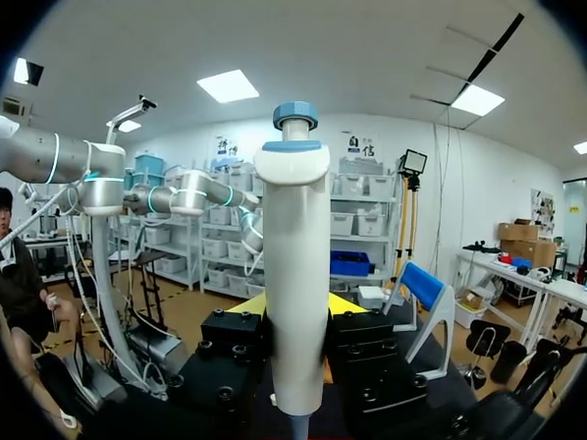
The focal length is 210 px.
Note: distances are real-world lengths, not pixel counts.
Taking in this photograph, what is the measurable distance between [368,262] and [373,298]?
1284 millimetres

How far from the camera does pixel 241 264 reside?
7.851 ft

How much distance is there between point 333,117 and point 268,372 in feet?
9.704

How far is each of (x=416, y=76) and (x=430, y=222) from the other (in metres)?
1.881

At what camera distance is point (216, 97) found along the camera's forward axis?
222.0cm

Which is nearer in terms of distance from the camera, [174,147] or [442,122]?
[442,122]

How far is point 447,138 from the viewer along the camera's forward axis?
2.292 metres

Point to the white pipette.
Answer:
(294, 283)

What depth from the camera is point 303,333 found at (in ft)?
0.309

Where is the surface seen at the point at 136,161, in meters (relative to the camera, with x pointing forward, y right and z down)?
(2.898, -2.888, -1.064)

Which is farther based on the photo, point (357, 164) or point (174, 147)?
point (174, 147)

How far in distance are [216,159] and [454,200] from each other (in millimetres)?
3677

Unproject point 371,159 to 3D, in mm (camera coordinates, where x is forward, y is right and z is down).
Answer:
(2550, 1039, -808)

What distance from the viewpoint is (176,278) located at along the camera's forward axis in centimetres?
263.6

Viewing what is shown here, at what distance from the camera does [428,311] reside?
206.5cm

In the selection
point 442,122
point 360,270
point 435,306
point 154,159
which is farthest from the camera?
point 154,159

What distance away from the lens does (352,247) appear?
262.8 centimetres

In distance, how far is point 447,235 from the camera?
2344 mm
